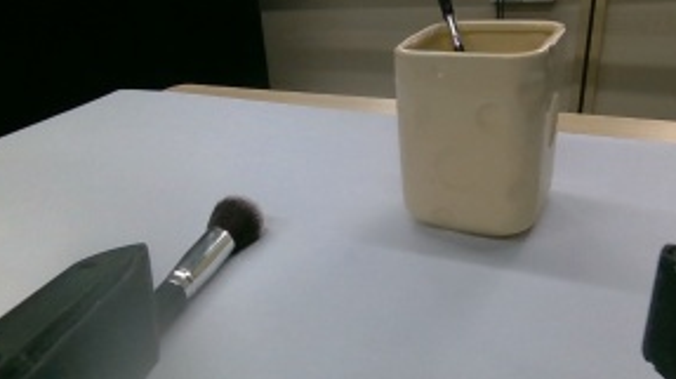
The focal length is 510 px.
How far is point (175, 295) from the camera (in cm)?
27.3
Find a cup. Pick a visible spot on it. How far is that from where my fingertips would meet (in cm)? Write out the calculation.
Where the fingertips would meet: pixel (392, 257), depth ≈ 11.2 cm
Cup: pixel (476, 95), depth ≈ 25.8 cm
Ahead = object depth − fingertip depth = 25.8 − 11.2 = 14.6 cm
Right of the fingertips ≈ 5.4 cm
Down from the fingertips ≈ -7.3 cm
Straight-line distance = √(ahead² + right² + down²) = √(14.6² + 5.4² + (-7.3)²) = 17.2 cm
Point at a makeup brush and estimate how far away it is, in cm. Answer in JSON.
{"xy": [234, 231], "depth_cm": 31.7}
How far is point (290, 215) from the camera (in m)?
0.356
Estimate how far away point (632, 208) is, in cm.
31.5
